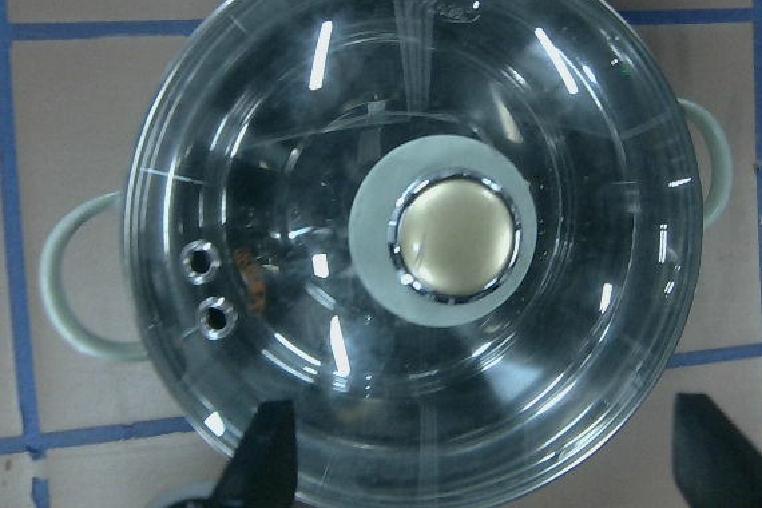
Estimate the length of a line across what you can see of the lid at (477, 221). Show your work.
Actual size ~ 24.1 cm
Edges: (124, 221), (701, 221)
Size in the image = 701 - 124 = 577 px
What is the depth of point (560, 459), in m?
0.271
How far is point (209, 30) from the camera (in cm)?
24.5
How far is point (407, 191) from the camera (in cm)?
20.4
